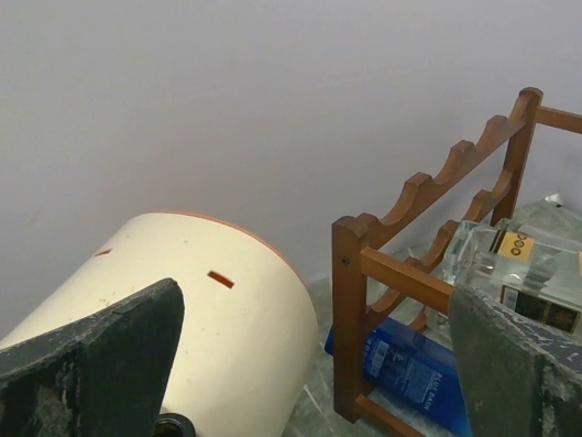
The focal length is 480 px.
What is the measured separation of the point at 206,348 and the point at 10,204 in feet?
1.00

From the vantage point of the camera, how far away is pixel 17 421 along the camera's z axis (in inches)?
2.93

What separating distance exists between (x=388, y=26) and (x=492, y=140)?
191 millimetres

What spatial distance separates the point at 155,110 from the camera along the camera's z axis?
0.53 meters

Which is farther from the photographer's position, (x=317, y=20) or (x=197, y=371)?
(x=317, y=20)

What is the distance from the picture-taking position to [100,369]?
9.9cm

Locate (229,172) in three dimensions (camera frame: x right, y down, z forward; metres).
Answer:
(-0.074, -0.056, 0.597)

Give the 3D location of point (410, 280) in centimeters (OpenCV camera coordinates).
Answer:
(9.2, 4.7, 35.7)

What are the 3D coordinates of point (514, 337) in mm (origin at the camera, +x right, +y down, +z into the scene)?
(46, 24, 93)

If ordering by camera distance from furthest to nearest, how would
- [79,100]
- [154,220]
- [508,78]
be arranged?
[508,78]
[79,100]
[154,220]

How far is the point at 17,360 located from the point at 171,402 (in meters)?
0.24

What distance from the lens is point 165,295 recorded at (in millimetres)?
136

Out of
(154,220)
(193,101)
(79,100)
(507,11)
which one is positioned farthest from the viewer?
(507,11)

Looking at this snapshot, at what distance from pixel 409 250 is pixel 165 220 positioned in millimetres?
464

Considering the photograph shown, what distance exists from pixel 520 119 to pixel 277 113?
320mm

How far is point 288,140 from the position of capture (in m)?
0.61

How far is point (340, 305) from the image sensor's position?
17.22 inches

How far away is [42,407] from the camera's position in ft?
0.26

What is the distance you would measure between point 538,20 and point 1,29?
0.67m

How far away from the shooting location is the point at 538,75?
0.73 metres

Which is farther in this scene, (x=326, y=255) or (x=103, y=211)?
(x=326, y=255)

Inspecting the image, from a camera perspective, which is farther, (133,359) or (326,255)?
(326,255)

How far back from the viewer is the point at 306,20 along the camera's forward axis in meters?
0.55
